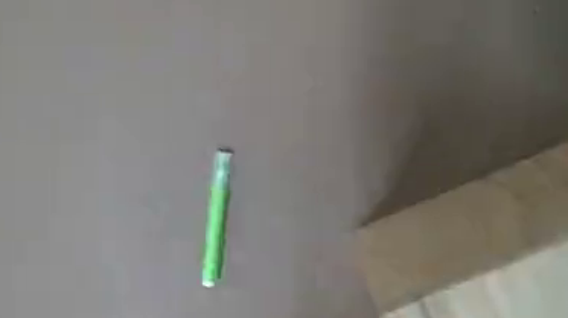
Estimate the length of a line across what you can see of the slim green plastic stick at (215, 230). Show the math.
True size ≈ 13.6 cm
Edges: (210, 287), (224, 149)
Size in the image = √((224 - 210)² + (287 - 149)²) = 139 px
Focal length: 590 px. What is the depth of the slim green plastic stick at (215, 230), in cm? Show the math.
Distance from the camera = focal length · true size / size in the image = 590 · 13.6 / 139 = 57.7 cm
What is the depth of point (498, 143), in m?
0.543
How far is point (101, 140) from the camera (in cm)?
55.6
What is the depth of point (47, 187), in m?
0.568
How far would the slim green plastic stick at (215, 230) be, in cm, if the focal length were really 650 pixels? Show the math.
Distance from the camera = focal length · true size / size in the image = 650 · 13.6 / 139 = 63.6 cm
